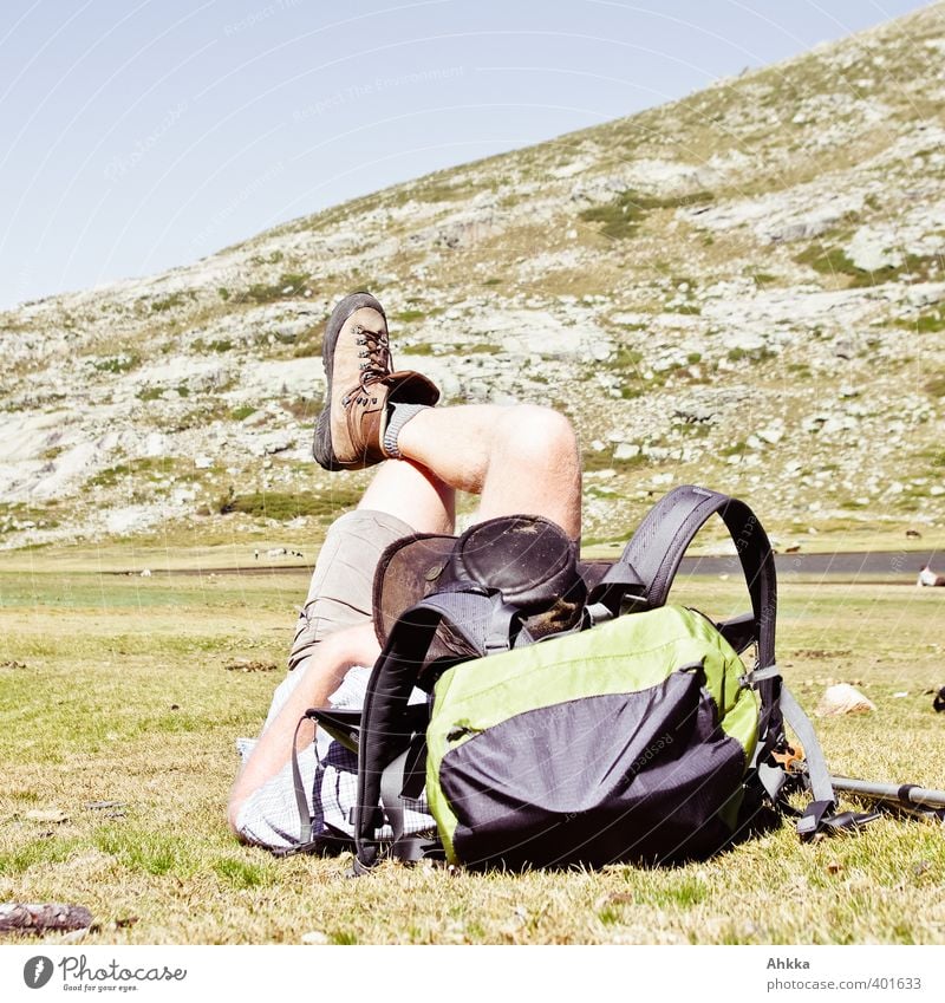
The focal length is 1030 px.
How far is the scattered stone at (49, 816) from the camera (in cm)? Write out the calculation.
Edges: (24, 816), (68, 817)
Actual size: about 24.5 cm
Size in pixels = sqrt((68 - 24)^2 + (817 - 816)^2) = 44 px
Distance from the camera = focal length * actual size / size in pixels = 1030 * 24.5 / 44 = 573.5 cm
